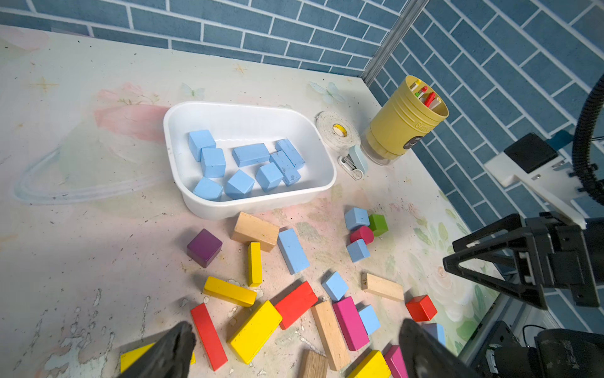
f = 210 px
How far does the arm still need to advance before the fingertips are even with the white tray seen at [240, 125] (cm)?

Roughly 31.2 cm ahead of the tips.

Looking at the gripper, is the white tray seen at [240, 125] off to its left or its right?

Looks like left.

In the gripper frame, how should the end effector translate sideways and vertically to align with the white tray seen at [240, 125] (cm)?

Go 9.4 cm to the left and 3.5 cm up.

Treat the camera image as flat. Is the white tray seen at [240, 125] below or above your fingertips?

In the camera image, the white tray seen at [240, 125] is above the fingertips.

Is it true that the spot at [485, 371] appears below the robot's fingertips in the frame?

Yes.

